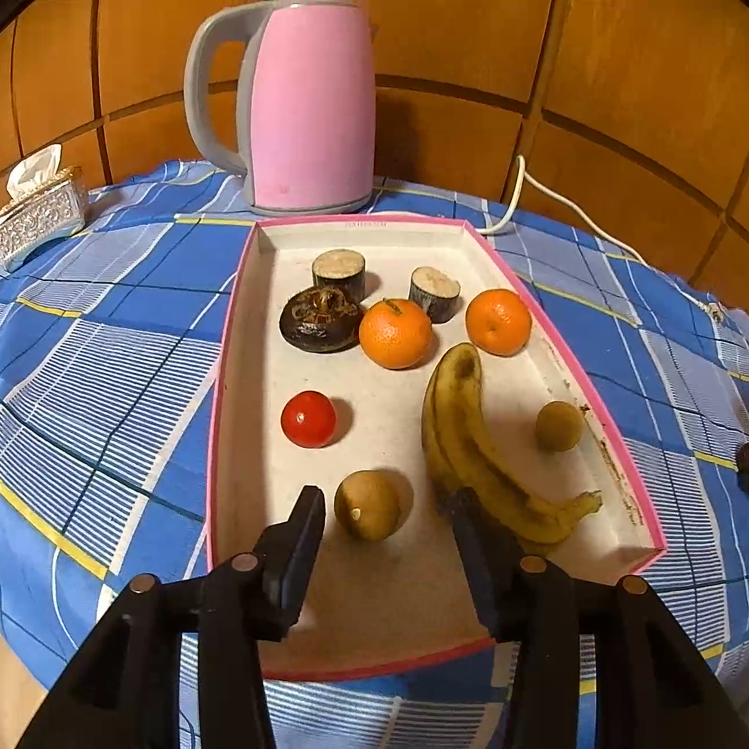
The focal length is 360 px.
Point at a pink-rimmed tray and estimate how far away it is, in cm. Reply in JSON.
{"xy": [226, 368], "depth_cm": 15.8}
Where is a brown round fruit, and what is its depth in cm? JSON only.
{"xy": [366, 505], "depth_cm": 12.8}
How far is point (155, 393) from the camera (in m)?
0.177
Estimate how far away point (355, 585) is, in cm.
12.9
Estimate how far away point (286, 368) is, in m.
0.194
